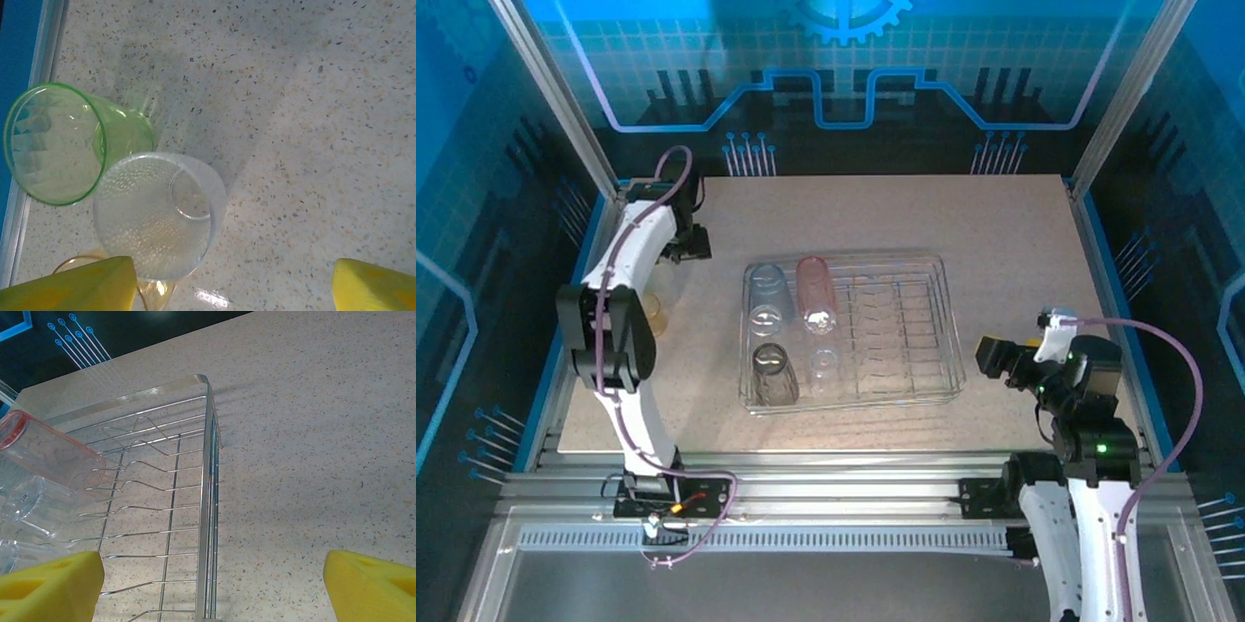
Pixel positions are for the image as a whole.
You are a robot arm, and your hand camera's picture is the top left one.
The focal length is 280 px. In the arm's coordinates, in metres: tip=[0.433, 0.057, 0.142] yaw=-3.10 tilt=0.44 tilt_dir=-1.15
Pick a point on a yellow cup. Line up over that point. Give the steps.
Yellow cup: pixel (153, 299)
Going straight down, the gripper lands at: (262, 204)
Offset right in the image: about -0.067 m
Offset up in the image: about -0.056 m
Image right, in the arm's axes = (cos(yaw), sin(yaw)) = (cos(-3.10), sin(-3.10)) = (-0.999, -0.042)
Image up, in the arm's axes = (-sin(yaw), cos(yaw)) = (0.042, -0.999)
Move = offset right * image right + offset up * image up = -0.067 * (-0.999, -0.042) + (-0.056) * (0.042, -0.999) = (0.065, 0.059) m
New position = tip + move = (0.433, 0.057) + (0.065, 0.059) = (0.498, 0.116) m
Length of the move = sqrt(0.065^2 + 0.059^2) = 0.088 m
Lined up before moving (within 0.02 m)? 0.088 >= 0.02, so no
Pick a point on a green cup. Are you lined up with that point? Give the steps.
Green cup: pixel (53, 143)
Going straight down, the gripper lands at: (262, 204)
Offset right in the image: about -0.145 m
Offset up in the image: about 0.049 m
Image right, in the arm's axes = (cos(yaw), sin(yaw)) = (cos(-3.10), sin(-3.10)) = (-0.999, -0.042)
Image up, in the arm's axes = (-sin(yaw), cos(yaw)) = (0.042, -0.999)
Move = offset right * image right + offset up * image up = -0.145 * (-0.999, -0.042) + 0.049 * (0.042, -0.999) = (0.147, -0.043) m
New position = tip + move = (0.433, 0.057) + (0.147, -0.043) = (0.580, 0.014) m
Length of the move = sqrt(0.147^2 + (-0.043)^2) = 0.153 m
Lined up (within 0.02 m)? 0.153 >= 0.02, so no
